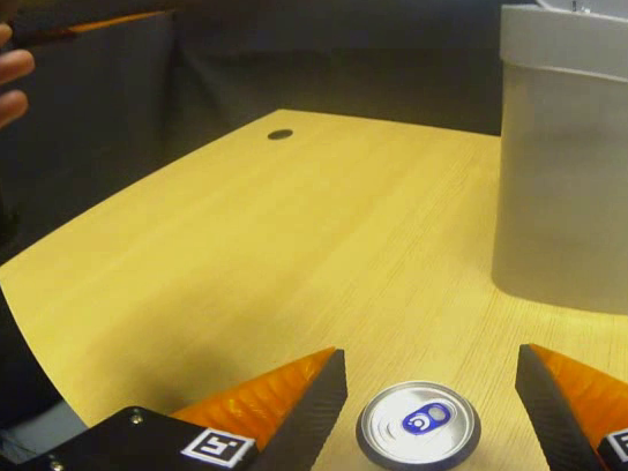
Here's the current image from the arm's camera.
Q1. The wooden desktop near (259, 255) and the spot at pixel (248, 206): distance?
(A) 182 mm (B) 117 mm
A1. (B)

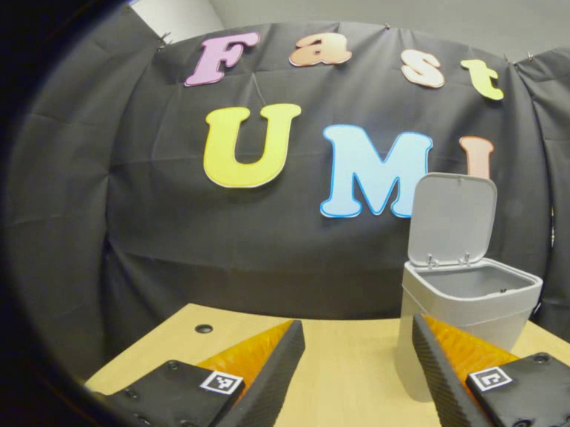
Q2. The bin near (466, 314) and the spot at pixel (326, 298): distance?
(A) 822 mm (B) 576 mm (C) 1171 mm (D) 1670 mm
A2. (B)

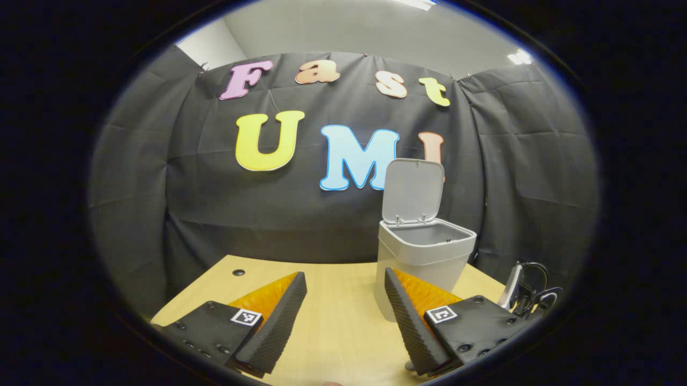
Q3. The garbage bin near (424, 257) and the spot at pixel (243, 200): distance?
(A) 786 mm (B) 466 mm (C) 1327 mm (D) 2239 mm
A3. (A)

